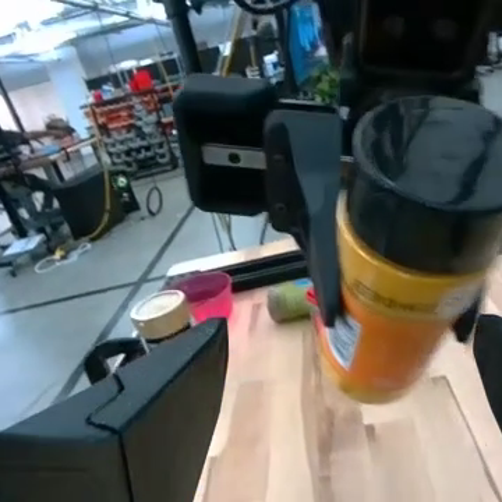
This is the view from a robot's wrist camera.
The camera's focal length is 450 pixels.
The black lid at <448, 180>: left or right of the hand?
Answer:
Right.
